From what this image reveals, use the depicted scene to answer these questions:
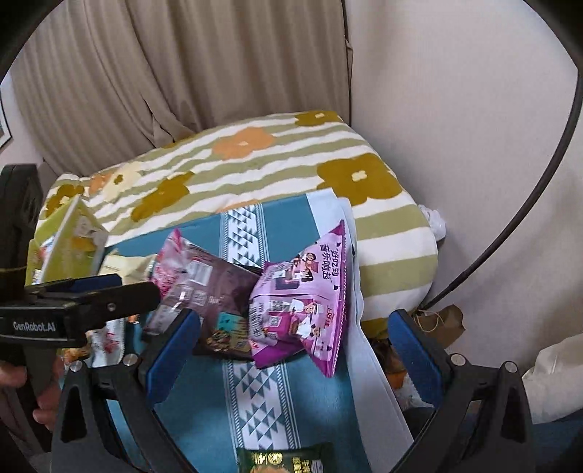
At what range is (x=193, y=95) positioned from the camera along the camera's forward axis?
0.937 m

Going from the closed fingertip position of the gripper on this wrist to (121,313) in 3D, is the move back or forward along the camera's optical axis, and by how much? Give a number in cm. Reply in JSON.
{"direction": "back", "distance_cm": 4.0}

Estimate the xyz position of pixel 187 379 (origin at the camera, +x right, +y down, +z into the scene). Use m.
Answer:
(-0.120, 0.151, 0.205)

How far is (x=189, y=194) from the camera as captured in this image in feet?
2.336

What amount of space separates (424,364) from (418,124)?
814 mm

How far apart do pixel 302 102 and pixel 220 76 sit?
0.503m

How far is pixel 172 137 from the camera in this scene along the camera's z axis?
1.079m

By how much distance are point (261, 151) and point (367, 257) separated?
0.603 m

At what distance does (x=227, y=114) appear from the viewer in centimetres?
106.8

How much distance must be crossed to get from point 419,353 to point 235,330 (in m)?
0.164

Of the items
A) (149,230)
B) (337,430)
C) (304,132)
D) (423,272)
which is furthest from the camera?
(304,132)

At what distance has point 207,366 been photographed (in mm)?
214

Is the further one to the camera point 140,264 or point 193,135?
point 193,135

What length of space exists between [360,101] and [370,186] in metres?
0.687

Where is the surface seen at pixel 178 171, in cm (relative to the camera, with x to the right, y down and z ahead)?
(-47.7, -32.8, 82.1)

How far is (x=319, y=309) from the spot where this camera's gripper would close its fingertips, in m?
0.048

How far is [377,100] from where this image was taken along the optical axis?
790 millimetres

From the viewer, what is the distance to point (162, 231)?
1.150ft

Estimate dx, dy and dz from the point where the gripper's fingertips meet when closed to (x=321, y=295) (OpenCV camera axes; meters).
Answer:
(0.023, 0.001, 0.049)

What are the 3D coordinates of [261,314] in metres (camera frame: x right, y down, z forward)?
(-0.026, 0.056, 0.183)

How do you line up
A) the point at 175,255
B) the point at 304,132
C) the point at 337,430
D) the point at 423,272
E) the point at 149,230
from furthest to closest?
the point at 304,132 > the point at 149,230 > the point at 423,272 > the point at 175,255 > the point at 337,430

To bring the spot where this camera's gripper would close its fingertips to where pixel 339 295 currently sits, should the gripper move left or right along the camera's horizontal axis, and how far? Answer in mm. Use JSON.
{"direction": "right", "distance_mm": 39}

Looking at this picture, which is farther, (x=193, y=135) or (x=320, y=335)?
(x=193, y=135)

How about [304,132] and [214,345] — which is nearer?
[214,345]

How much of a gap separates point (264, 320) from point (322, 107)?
4.280 ft

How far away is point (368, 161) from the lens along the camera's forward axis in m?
0.671

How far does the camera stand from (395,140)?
78.1 cm
